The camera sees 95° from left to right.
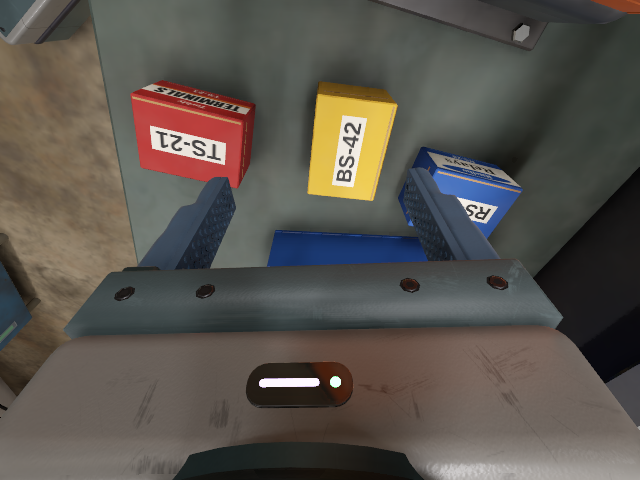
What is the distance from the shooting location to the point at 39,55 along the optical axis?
1057 millimetres

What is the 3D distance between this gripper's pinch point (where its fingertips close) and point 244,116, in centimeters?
13.3

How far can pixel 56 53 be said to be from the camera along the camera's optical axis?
3.454 ft

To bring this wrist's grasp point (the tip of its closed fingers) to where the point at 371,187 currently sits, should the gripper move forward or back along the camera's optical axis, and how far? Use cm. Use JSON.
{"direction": "forward", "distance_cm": 11.5}

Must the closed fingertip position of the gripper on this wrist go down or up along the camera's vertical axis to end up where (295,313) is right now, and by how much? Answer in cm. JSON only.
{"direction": "down", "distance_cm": 4.4}

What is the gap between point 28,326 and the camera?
2047mm

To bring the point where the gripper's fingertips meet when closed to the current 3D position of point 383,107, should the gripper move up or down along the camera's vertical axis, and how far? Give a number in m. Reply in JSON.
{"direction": "up", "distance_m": 0.077}

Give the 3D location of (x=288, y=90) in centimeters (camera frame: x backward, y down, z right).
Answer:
(-27.8, -14.1, -3.0)

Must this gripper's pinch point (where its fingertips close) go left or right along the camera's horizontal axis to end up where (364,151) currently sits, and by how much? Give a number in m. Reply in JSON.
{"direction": "right", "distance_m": 0.040}

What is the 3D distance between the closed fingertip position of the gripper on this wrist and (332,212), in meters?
0.199

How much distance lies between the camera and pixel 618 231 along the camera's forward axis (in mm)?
333

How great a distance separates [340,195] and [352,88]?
0.094 metres

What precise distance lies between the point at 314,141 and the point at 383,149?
6.0 centimetres

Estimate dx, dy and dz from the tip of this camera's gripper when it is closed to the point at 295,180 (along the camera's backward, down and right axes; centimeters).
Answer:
(-17.3, -3.9, -2.7)

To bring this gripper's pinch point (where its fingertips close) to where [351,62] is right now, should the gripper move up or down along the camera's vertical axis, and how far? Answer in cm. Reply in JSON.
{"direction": "up", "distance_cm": 13.0}

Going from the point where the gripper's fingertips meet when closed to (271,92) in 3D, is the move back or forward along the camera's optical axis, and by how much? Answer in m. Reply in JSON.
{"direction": "forward", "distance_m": 0.118}

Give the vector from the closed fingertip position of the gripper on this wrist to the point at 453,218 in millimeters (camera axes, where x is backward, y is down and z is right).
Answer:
(47, 20, 53)

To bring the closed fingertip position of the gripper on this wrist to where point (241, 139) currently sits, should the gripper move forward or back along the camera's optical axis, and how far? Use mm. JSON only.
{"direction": "forward", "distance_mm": 90}

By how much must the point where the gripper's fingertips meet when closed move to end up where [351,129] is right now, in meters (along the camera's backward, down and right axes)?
(-0.082, -0.063, 0.027)

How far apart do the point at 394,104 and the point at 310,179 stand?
93 millimetres
